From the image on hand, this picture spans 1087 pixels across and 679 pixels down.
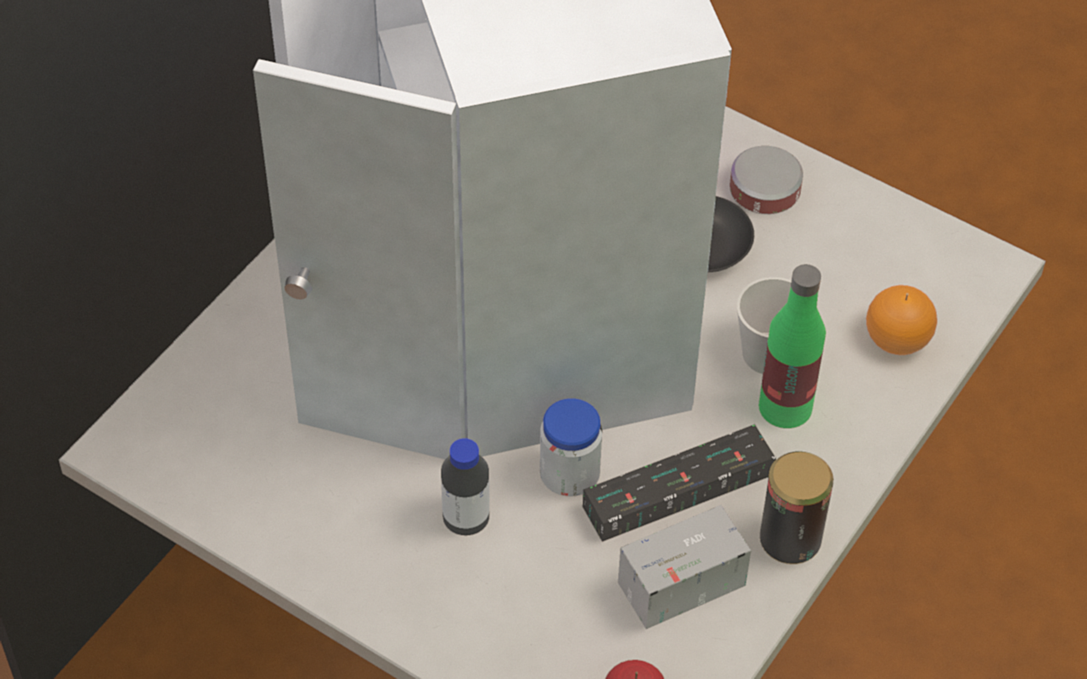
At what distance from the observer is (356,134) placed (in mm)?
2117

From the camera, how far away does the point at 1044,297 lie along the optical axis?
3593mm

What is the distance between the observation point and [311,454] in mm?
2507

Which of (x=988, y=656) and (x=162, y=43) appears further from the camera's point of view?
(x=988, y=656)

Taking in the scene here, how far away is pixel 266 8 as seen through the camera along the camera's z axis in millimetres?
2822

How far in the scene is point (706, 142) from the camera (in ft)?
7.195

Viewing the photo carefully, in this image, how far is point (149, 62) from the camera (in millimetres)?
2653

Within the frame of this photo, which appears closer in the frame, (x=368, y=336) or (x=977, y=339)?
(x=368, y=336)

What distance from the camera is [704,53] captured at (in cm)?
210.5

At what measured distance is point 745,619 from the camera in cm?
238.7

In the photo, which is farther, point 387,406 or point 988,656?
point 988,656

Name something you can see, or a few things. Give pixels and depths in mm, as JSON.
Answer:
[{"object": "box", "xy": [684, 566], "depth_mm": 2343}]

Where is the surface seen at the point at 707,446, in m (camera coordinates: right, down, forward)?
(0.176, 0.115, 2.476)

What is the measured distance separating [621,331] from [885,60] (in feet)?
5.417

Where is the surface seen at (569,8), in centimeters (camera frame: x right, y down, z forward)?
(2.4, -30.7, 214.0)

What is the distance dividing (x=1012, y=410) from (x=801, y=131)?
2.057 ft

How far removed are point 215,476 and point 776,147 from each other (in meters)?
0.776

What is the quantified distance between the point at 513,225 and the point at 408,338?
0.663 feet
